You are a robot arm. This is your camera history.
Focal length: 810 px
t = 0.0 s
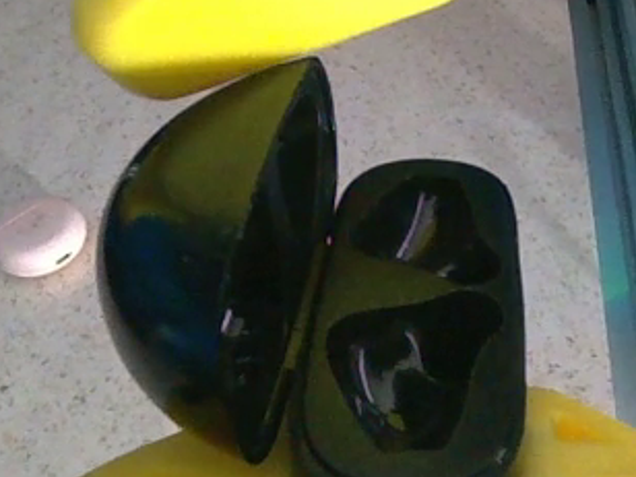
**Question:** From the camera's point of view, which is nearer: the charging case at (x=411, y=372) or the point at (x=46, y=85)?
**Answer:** It looks like the charging case at (x=411, y=372) is nearer.

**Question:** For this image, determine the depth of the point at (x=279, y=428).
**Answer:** Estimated at 7.3 cm.

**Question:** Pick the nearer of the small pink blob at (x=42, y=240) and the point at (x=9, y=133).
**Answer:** The nearer one is the small pink blob at (x=42, y=240).

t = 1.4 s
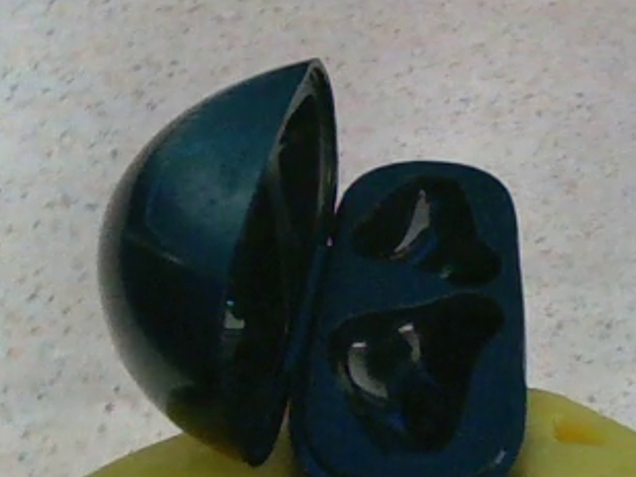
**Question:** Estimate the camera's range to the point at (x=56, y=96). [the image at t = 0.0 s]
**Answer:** About 54.0 cm.

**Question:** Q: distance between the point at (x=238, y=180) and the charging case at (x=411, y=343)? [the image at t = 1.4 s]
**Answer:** Estimated: 2.3 cm.

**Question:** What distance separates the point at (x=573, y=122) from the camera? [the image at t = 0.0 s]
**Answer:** The camera is 50.7 cm from the point at (x=573, y=122).

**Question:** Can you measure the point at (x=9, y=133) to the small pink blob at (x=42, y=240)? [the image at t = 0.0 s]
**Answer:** Roughly 11.8 cm.

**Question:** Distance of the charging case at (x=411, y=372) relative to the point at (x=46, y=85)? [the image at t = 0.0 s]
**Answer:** They're about 52.1 cm apart.

